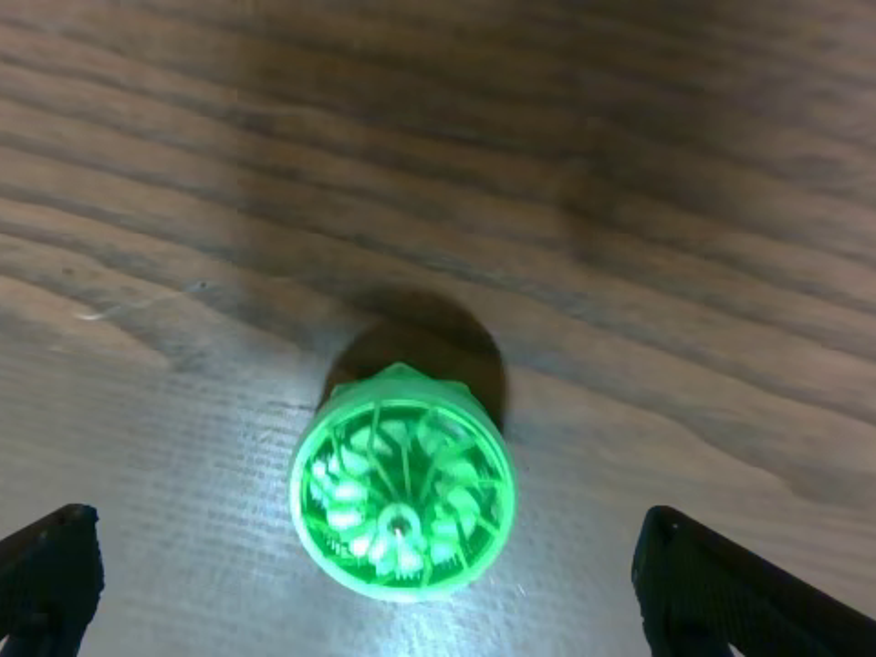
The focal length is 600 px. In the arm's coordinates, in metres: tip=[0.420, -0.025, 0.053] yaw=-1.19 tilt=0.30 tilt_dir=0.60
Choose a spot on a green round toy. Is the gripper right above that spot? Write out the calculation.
Green round toy: at (404, 473)
Spot straight below the gripper: (365, 460)
Gap right in the picture ≈ 0.009 m
Gap up in the picture ≈ -0.002 m
Picture right, in the arm's axes = (cos(yaw), sin(yaw)) = (cos(-1.19), sin(-1.19)) = (0.372, -0.928)
Picture up, in the arm's axes = (-sin(yaw), cos(yaw)) = (0.928, 0.372)
Move = gap right × picture right + gap up × picture up = 0.009 × (0.372, -0.928) + (-0.002) × (0.928, 0.372) = (0.001, -0.009) m
New position = tip + move = (0.420, -0.025) + (0.001, -0.009) = (0.421, -0.034) m
Distance to move = √(0.001² + (-0.009)²) = 0.009 m
Lined up (within 0.02 m)? 0.009 < 0.02, so yes
